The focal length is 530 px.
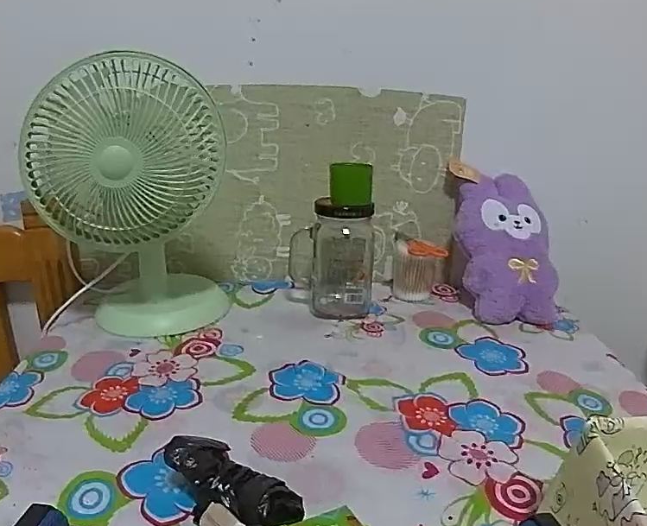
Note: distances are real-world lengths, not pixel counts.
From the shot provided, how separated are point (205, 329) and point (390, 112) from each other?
15.58 inches

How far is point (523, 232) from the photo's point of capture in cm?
68.9

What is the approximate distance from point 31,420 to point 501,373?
481 millimetres

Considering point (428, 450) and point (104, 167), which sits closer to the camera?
point (428, 450)

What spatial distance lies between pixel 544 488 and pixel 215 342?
385 mm

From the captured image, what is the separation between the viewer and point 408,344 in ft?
1.980

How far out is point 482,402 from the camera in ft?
1.597

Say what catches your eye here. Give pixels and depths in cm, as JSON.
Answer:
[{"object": "green fan", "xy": [132, 185], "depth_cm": 50.6}, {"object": "purple plush", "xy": [506, 246], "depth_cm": 68.0}, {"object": "small jar", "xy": [413, 267], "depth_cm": 72.0}]

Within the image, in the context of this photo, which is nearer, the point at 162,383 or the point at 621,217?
the point at 162,383

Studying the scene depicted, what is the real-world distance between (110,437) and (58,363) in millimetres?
171

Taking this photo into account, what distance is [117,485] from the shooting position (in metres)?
0.351

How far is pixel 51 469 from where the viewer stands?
0.361m

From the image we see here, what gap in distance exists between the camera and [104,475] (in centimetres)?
36.2

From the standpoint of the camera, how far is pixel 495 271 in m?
0.673

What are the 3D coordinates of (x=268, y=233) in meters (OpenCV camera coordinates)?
(-0.080, -0.043, 0.776)

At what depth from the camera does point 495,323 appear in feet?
2.209

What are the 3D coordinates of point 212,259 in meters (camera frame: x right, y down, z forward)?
(-0.163, -0.007, 0.780)

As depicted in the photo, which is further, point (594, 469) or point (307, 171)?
point (307, 171)
